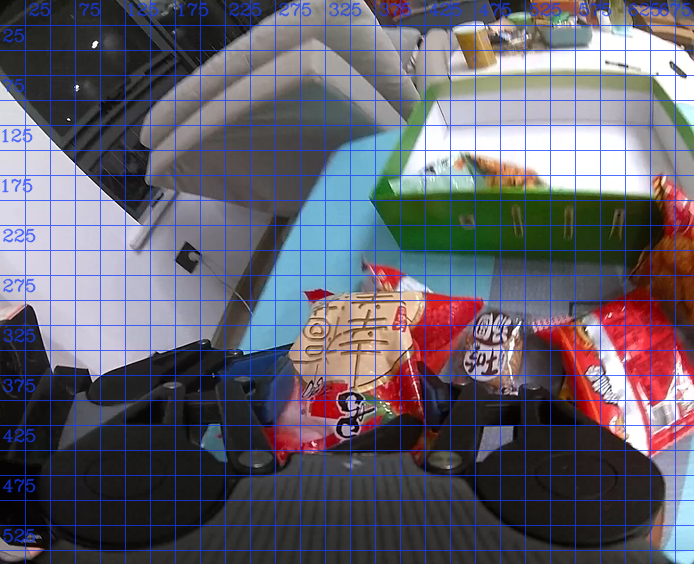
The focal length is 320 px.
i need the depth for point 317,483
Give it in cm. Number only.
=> 4.9
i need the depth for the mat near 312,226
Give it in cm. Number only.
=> 38.6
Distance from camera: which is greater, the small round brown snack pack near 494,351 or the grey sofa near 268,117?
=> grey sofa
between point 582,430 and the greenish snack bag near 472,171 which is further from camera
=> greenish snack bag near 472,171
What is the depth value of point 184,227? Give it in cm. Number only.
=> 101.9
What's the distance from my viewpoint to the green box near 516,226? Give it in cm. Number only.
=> 20.5
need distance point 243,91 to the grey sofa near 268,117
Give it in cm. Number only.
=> 6.3
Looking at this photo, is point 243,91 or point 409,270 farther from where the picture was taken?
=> point 243,91
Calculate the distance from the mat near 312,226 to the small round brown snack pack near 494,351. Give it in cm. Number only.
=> 27.3
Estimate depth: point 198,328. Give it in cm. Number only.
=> 107.1
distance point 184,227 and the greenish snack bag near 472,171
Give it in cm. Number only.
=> 105.7
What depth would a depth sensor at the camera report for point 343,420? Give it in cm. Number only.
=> 11.3
